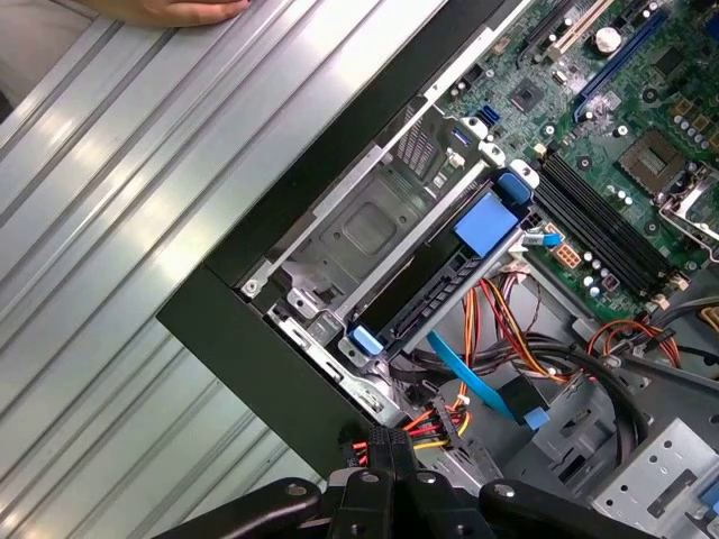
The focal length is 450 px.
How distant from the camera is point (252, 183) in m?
0.391

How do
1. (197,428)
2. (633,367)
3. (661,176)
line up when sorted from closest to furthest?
(633,367)
(661,176)
(197,428)

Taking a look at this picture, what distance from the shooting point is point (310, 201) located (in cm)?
21.1

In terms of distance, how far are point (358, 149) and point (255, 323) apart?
97mm

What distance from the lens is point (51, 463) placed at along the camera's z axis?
400 millimetres

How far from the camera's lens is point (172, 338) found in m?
0.397

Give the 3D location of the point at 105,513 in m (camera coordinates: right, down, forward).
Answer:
(-0.232, 0.217, 0.399)

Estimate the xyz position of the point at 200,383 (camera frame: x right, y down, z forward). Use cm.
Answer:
(-14.3, 9.7, 39.7)

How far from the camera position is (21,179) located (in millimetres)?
396

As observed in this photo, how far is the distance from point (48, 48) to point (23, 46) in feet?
0.085

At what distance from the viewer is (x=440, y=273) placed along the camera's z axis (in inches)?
9.05

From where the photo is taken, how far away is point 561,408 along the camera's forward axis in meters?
0.324

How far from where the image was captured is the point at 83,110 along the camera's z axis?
393mm

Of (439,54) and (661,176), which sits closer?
(439,54)

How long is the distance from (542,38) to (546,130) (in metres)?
0.076

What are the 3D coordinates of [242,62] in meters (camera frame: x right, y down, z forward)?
(-0.104, -0.188, 0.389)

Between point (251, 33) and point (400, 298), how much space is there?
0.299 m

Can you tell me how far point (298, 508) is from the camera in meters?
0.099

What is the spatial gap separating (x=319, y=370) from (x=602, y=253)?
0.873 ft

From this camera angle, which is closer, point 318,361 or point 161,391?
point 318,361

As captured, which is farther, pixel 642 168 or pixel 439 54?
pixel 642 168

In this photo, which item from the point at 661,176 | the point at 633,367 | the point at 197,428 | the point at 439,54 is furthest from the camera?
the point at 197,428

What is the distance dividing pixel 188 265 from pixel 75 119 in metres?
0.166
